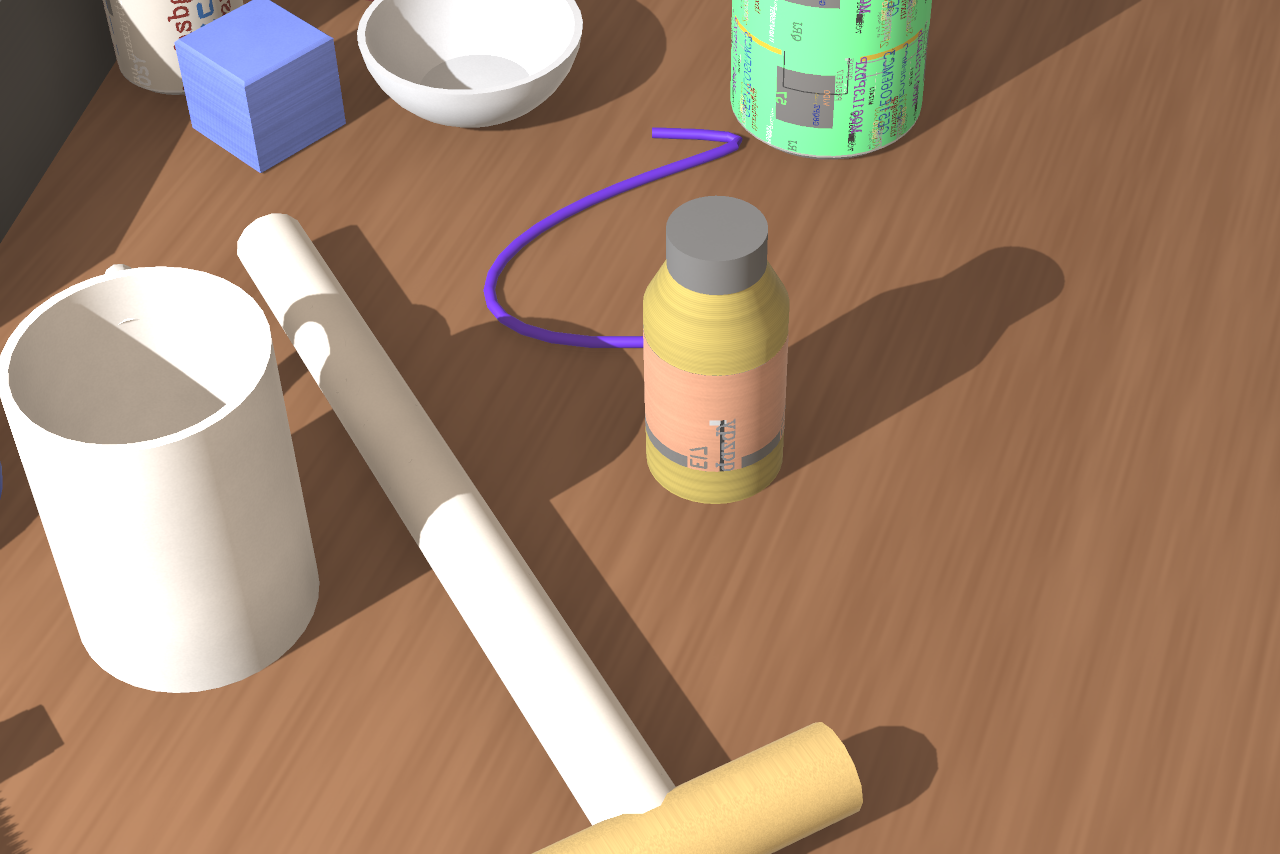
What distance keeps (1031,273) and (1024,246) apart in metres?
0.015

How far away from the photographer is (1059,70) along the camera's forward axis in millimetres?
817

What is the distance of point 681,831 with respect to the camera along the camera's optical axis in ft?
1.769

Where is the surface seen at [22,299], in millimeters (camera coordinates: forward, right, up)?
(731, -219, 45)

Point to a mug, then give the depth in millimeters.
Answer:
(175, 512), 554 millimeters

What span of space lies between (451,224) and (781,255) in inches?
4.80

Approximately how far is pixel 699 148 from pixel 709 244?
19.5 cm

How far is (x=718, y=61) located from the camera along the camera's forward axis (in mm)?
826

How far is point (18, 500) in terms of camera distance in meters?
0.662

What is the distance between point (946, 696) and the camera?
1.970 feet

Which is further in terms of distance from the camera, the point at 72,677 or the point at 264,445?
the point at 72,677

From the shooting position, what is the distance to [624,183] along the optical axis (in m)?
0.765

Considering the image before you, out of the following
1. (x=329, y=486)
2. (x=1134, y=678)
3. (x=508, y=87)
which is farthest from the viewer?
(x=508, y=87)

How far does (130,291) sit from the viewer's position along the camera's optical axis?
588mm

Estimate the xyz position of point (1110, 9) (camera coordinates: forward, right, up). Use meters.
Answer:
(0.846, 0.193, 0.172)

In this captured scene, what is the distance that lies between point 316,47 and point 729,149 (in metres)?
0.159

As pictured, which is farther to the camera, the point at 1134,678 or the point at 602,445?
the point at 602,445

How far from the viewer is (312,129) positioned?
2.581ft
